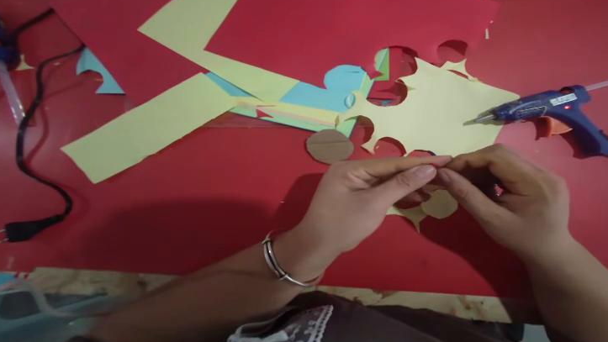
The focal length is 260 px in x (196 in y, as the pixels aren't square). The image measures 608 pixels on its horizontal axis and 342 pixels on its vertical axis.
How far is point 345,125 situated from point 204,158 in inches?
6.68

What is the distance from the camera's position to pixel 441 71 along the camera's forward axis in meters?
0.265

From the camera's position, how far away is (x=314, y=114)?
0.974 ft

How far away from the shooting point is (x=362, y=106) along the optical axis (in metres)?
0.277

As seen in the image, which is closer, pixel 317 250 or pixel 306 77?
pixel 317 250

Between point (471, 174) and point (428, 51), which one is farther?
point (428, 51)

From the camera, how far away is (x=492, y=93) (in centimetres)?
25.6

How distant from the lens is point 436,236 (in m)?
0.276

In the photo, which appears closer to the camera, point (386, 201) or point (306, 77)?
point (386, 201)

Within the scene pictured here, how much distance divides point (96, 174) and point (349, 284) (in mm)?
332

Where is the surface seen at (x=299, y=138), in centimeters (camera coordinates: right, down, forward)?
(-0.4, -5.0, 30.6)

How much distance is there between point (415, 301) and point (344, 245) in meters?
0.149

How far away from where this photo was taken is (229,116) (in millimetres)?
325

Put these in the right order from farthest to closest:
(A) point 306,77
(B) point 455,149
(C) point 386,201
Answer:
(A) point 306,77, (B) point 455,149, (C) point 386,201

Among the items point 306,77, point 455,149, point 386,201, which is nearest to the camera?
point 386,201

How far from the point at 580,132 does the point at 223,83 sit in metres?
0.407

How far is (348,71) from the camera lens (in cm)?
28.7

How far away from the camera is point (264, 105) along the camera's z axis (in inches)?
12.35

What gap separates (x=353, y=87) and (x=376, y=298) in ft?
0.992

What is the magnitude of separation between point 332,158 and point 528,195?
7.31 inches

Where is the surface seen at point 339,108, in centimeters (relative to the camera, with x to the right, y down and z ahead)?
(4.0, -9.5, 29.2)

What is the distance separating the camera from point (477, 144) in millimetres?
259

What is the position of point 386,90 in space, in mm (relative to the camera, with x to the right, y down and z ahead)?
(94, -123, 280)
